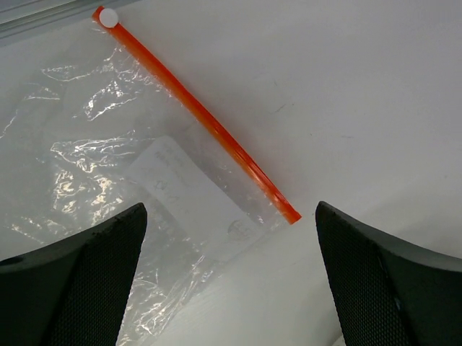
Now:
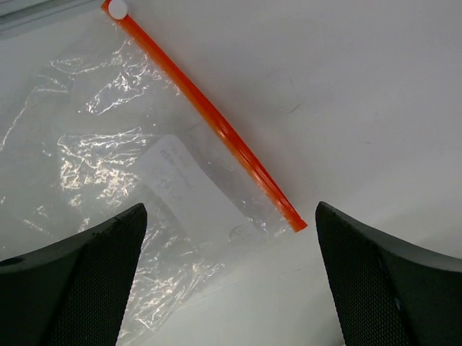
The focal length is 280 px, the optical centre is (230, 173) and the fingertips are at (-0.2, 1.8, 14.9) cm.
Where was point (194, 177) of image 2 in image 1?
[190, 177]
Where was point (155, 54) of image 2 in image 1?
[146, 60]
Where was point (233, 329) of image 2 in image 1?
[235, 328]
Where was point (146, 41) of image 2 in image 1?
[138, 48]
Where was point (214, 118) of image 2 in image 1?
[207, 118]
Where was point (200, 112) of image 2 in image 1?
[193, 113]
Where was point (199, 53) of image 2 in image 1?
[188, 59]
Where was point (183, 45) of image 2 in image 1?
[173, 51]
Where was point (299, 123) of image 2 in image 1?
[286, 121]
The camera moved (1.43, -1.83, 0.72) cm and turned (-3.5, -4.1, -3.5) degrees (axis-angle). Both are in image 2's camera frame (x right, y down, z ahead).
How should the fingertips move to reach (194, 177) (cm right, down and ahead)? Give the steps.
Match in image 1: (190, 177)
Lens distortion: small
With the camera's turn undone = (190, 177) rotated by (3.5, 4.1, 3.5) degrees = (211, 158)
Shift in y = 158 - 177 = -19 px
Pixels from centre = 158 - 173 = -15 px
Depth = (focal length * move down - pixels from centre * move ahead) / shift = (280 * (-1.83) - (-15) * 0.72) / (-19) = (-512.4 - (-10.8)) / (-19) = -501.6 / (-19) = 26.4 cm
Right of the camera = (x - centre x) * depth / focal length = (194 - 230) * 26.4 / 280 = -3.4 cm
Down from the camera = (y - centre y) * depth / focal length = (177 - 173) * 26.4 / 280 = 0.4 cm
Offset = (right, down, depth) - fingertips = (-3.4, 0.4, 26.4) - (-0.2, 1.8, 14.9) = (-3.2, -1.4, 11.5) cm
Is that point where the fingertips would close? no
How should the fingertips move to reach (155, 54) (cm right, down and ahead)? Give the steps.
Match in image 1: (146, 60)
Lens distortion: small
With the camera's turn undone = (146, 60) rotated by (3.5, 4.1, 3.5) degrees = (173, 37)
Shift in x = 173 - 155 = 18 px
Pixels from centre = 173 - 230 = -57 px
Depth = (focal length * move right - pixels from centre * move ahead) / shift = (280 * 1.43 - (-57) * 0.72) / 18 = (400.4 - (-41.04)) / 18 = 441.44 / 18 = 24.5 cm
Right of the camera = (x - centre x) * depth / focal length = (155 - 230) * 24.5 / 280 = -6.6 cm
Down from the camera = (y - centre y) * depth / focal length = (54 - 173) * 24.5 / 280 = -10.4 cm
Offset = (right, down, depth) - fingertips = (-6.6, -10.4, 24.5) - (-0.2, 1.8, 14.9) = (-6.4, -12.2, 9.6) cm
Is that point where the fingertips would close? no
